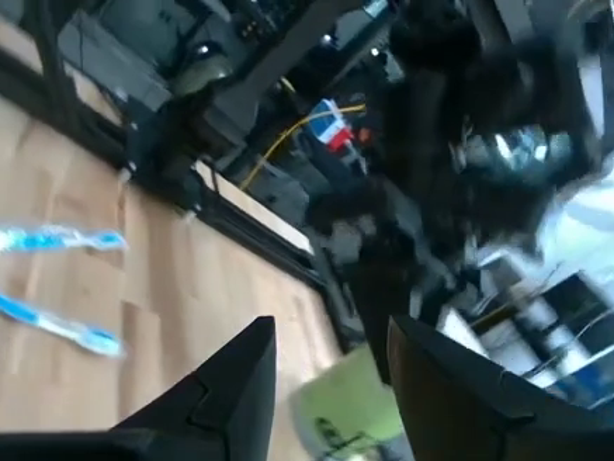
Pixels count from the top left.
| hand lateral shift for the toothbrush at [48, 238] (m) | left 0.242 |
